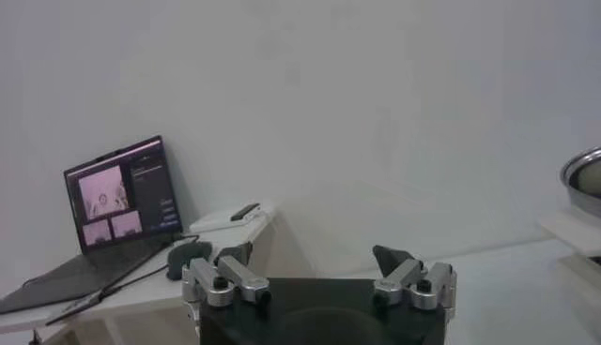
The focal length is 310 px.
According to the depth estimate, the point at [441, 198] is 0.649 m from the camera.
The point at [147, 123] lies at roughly 0.788 m from the camera.
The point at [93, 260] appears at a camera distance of 0.758 m.
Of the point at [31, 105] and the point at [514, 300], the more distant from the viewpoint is the point at [31, 105].
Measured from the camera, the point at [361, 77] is 0.637 m away.
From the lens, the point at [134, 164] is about 0.804 m away.
